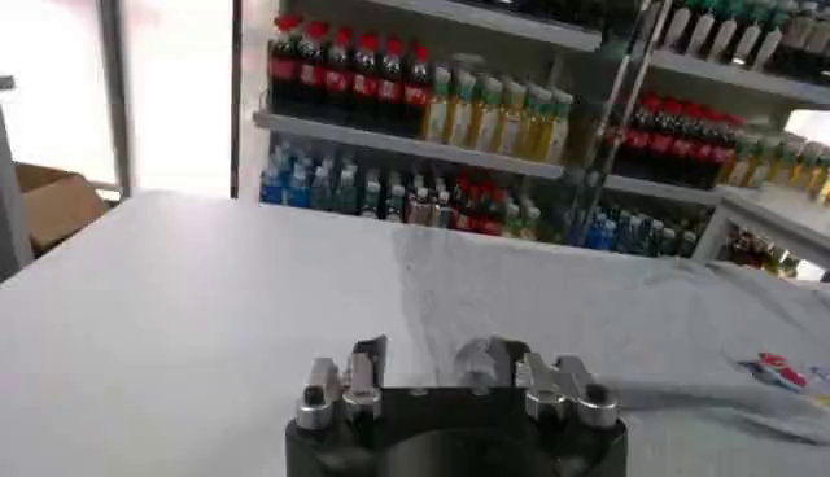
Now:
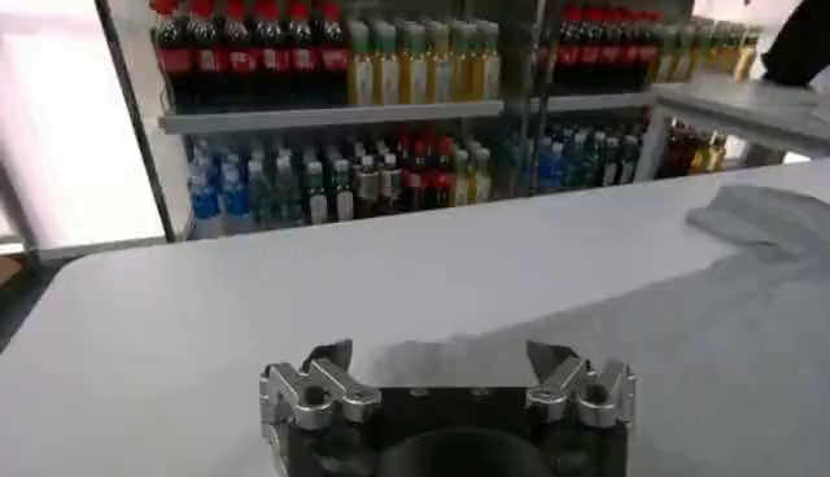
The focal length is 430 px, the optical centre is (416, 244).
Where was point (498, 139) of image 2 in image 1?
[555, 204]
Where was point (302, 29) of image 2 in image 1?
[393, 64]
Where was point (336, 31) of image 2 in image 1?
[422, 72]
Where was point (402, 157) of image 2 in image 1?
[456, 197]
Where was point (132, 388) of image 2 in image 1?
[150, 281]
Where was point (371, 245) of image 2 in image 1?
[376, 241]
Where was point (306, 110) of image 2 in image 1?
[378, 134]
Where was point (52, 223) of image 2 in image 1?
[142, 178]
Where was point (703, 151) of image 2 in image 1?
[769, 266]
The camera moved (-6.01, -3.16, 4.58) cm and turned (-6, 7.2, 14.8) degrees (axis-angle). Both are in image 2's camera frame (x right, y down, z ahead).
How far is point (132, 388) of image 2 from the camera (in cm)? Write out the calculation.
In image 1: (150, 281)
Lens distortion: small
With the camera's turn undone = (150, 281) rotated by (6, -7.2, -14.8) degrees = (88, 317)
Shift in y = 317 − 388 = -71 px
Pixels from centre = 317 − 244 = 73 px
Depth = (focal length × move down − pixels from centre × move ahead) / shift = (430 × (-3.16) − 73 × 4.58) / (-71) = (-1358.8 − 334.34) / (-71) = -1693.14 / (-71) = 23.8 cm
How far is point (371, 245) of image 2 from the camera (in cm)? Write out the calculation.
In image 1: (376, 241)
Lens distortion: small
With the camera's turn undone = (376, 241) rotated by (6, -7.2, -14.8) degrees = (315, 213)
Shift in x = 315 − 371 = -56 px
Pixels from centre = 315 − 416 = -101 px
Depth = (focal length × move right − pixels from centre × move ahead) / shift = (430 × (-6.01) − (-101) × 4.58) / (-56) = (-2584.3 − (-462.58)) / (-56) = -2121.72 / (-56) = 37.9 cm
